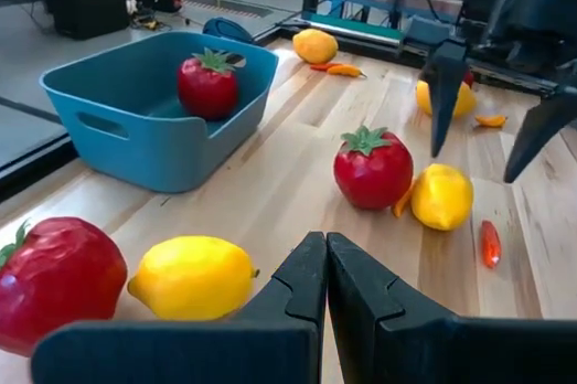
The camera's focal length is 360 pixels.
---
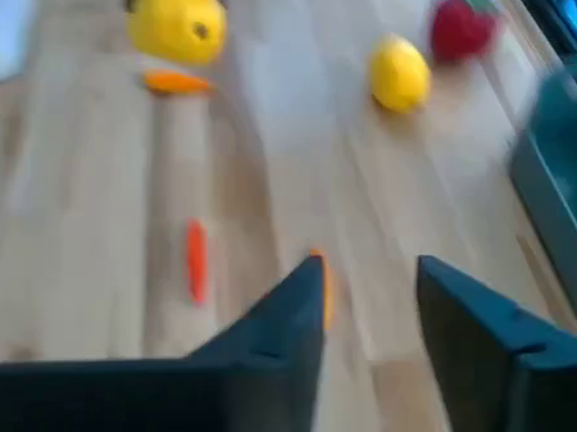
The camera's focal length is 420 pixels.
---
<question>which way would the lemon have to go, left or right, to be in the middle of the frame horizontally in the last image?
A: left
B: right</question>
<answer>A</answer>
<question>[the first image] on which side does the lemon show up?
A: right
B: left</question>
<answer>B</answer>
